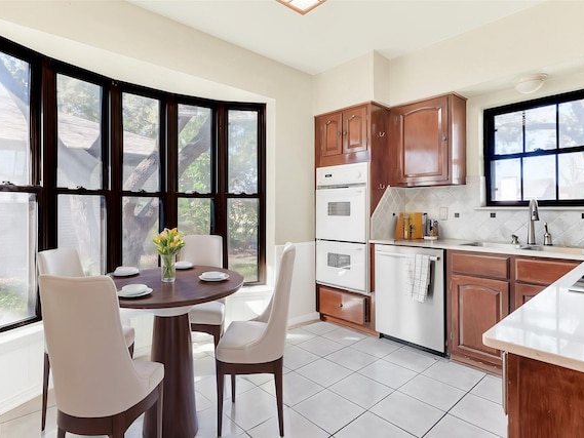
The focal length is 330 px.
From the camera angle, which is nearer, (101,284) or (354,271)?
(101,284)

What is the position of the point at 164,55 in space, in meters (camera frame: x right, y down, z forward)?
(-1.03, -1.32, 2.64)

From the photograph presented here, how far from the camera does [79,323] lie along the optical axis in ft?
4.06

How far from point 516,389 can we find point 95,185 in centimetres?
298

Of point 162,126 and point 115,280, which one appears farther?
point 162,126

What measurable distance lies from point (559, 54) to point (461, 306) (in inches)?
79.2

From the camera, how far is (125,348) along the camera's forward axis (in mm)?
1318

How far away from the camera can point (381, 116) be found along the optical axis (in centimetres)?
342

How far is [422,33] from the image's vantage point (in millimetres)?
2940

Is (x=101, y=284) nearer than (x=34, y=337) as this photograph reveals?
Yes

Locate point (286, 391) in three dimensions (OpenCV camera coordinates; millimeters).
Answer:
(-37, 1191, 2281)

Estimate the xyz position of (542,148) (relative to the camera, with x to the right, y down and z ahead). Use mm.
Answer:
(2194, -622, 2952)

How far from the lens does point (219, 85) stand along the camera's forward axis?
3025 mm

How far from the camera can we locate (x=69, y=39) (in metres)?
2.17

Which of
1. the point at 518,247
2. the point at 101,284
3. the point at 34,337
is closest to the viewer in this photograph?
the point at 101,284

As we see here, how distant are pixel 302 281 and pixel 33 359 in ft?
7.86

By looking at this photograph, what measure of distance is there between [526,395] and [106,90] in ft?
10.8

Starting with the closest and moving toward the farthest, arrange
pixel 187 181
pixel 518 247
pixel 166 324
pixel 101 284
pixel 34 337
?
pixel 101 284
pixel 166 324
pixel 34 337
pixel 518 247
pixel 187 181

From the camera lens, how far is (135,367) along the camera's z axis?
4.88 feet

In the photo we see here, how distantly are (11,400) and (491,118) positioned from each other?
4.40 m

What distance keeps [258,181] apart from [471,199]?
2164 millimetres

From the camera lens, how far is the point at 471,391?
7.53 feet

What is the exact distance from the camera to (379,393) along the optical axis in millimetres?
2263
